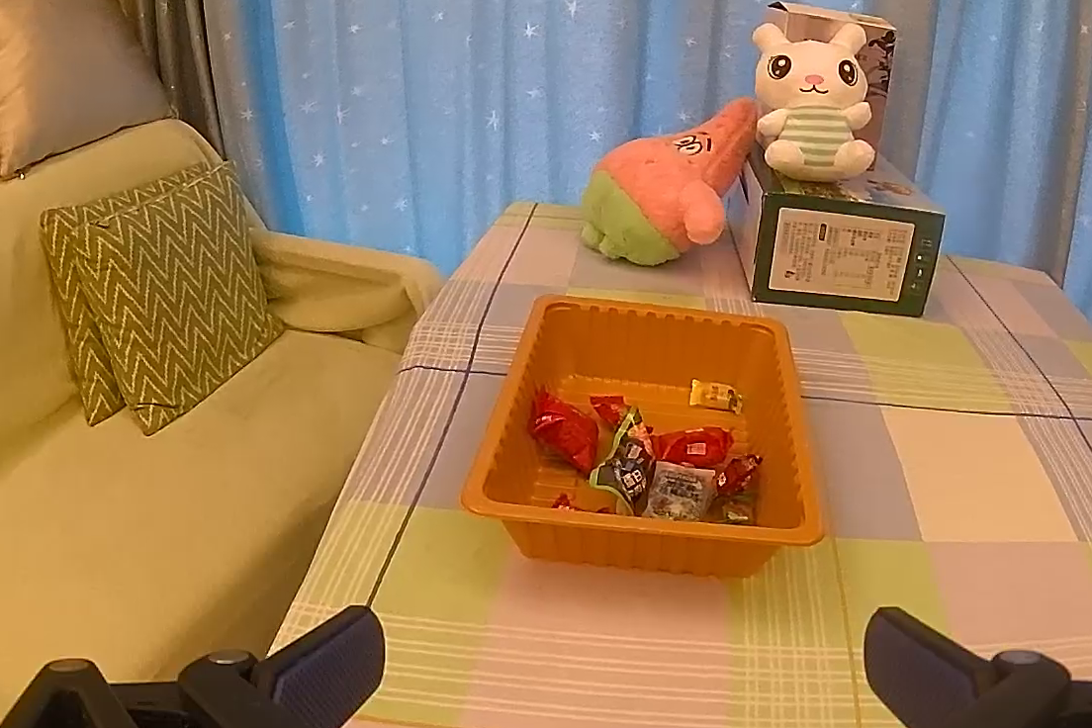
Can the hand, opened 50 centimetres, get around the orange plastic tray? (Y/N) Y
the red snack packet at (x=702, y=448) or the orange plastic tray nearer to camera the red snack packet
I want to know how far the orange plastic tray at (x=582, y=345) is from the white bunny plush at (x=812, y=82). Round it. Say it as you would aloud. thirty-eight centimetres
